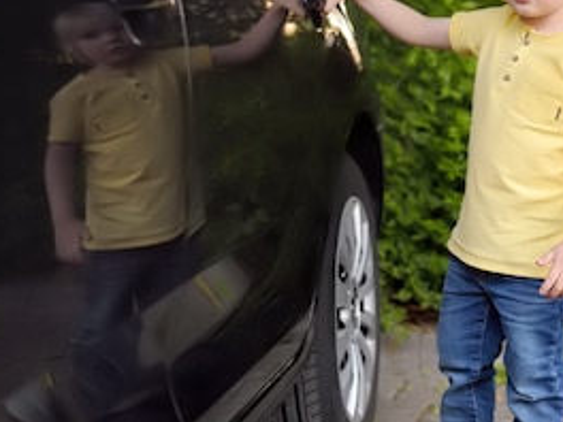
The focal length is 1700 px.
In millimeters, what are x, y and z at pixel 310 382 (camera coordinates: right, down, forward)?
(67, 396, 3941)

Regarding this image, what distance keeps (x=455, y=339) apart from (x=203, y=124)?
127cm

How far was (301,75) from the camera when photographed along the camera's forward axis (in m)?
3.47

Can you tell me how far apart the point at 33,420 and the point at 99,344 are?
22cm

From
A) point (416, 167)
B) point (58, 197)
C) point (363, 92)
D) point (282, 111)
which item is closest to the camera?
point (58, 197)

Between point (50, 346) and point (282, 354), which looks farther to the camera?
point (282, 354)

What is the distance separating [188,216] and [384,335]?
3.10m

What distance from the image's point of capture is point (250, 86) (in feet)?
9.82

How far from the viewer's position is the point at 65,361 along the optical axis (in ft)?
6.89

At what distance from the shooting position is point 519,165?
347 centimetres

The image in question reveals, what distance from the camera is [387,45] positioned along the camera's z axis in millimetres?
5763

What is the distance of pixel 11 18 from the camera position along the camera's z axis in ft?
6.36

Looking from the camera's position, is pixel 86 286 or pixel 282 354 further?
pixel 282 354

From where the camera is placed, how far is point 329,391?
3985 millimetres

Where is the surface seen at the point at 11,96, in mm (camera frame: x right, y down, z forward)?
(-302, -128, 1918)

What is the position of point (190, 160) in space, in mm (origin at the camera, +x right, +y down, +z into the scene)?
(-136, -76, 2566)

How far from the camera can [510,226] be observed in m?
3.49

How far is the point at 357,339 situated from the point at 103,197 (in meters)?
2.19

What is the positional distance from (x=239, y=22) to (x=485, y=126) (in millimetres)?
764

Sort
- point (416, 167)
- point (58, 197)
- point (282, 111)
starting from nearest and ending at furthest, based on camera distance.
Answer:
point (58, 197), point (282, 111), point (416, 167)

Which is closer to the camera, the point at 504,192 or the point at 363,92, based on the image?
the point at 504,192

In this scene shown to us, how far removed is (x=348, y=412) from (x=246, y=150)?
56.3 inches

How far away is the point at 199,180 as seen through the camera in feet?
8.61
